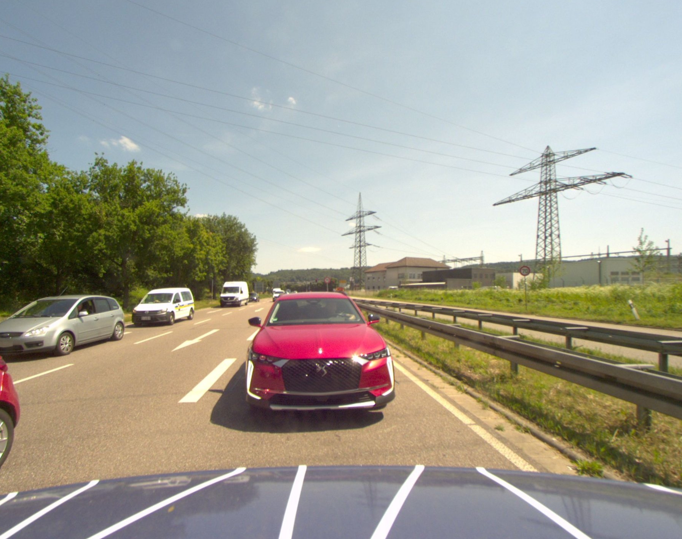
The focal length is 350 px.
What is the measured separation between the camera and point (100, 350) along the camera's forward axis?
951 cm

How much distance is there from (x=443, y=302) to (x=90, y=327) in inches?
1442

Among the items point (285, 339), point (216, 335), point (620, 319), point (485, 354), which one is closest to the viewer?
point (285, 339)

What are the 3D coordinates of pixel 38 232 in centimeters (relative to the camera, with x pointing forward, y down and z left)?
(1834, -220, 1758)

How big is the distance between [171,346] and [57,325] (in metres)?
3.01

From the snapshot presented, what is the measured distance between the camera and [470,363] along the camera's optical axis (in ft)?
22.6

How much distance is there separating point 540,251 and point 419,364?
5964 cm

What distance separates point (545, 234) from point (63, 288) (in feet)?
220

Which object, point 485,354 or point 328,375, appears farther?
point 485,354

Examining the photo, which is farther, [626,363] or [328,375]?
[626,363]

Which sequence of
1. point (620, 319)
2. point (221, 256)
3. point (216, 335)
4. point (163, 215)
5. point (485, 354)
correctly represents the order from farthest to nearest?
point (221, 256)
point (163, 215)
point (620, 319)
point (216, 335)
point (485, 354)

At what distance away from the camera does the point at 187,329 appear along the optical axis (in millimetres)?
14588

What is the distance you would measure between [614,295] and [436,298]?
20.5 meters

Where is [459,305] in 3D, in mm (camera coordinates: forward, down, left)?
(35738, 3687, -11356)

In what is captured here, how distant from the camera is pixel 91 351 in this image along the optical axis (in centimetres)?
938

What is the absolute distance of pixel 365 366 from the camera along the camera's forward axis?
3.88 metres

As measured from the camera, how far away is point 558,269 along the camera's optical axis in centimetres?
4172

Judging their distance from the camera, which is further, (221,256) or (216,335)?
(221,256)

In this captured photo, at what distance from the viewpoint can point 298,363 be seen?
376 centimetres

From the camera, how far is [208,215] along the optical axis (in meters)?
54.9

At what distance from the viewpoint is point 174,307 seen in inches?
630

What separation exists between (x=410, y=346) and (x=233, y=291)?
28.7 m

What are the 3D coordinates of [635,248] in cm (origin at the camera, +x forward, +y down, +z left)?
(2953, -149, -2223)
